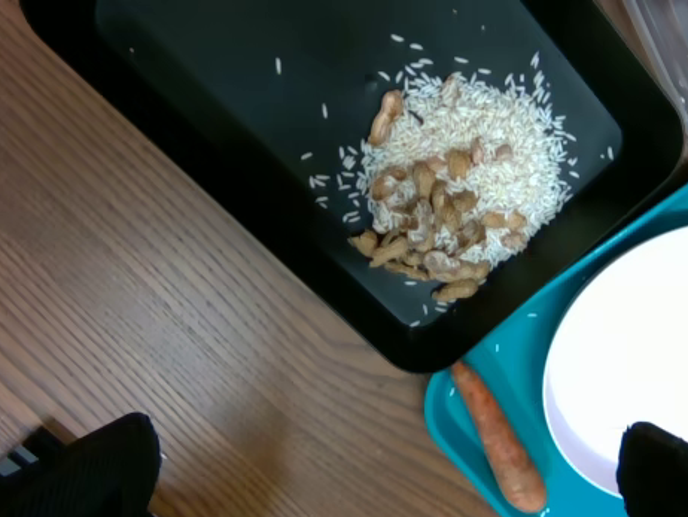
Q: Would cropping away the right half of this picture keep the part of the black tray at (174, 58) in view?
A: Yes
Q: Which direction, left or right, would you tug the carrot at (518, 479) to get it nearer the middle of the image?
A: Left
Q: Would tapping the carrot at (518, 479) from the right move it closer to the middle of the image?
A: Yes
